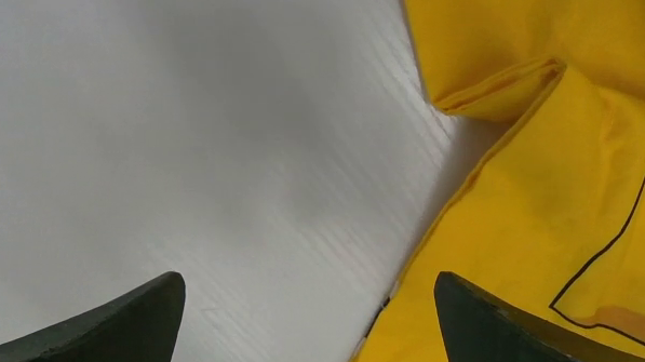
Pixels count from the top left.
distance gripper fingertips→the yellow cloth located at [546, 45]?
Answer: My estimate: 5.2 inches.
